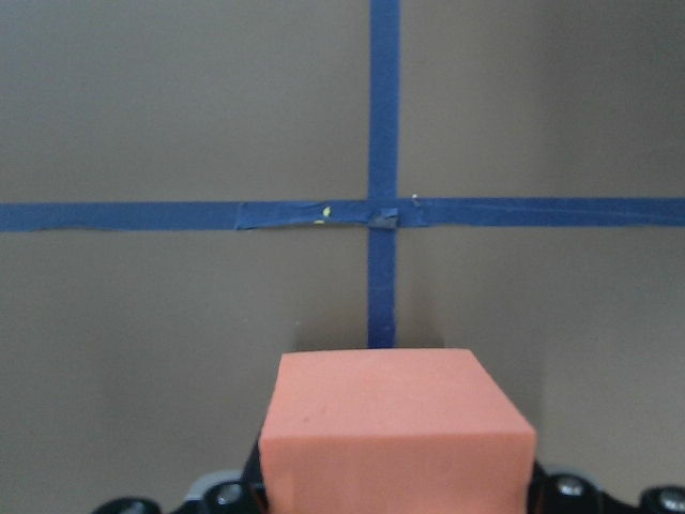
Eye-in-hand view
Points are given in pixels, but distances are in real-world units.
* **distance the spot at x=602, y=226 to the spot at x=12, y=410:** 0.218 meters
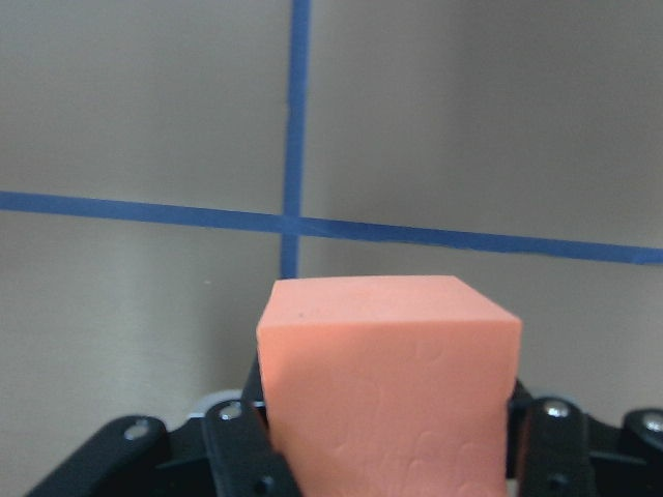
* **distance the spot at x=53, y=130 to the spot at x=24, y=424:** 0.161 meters
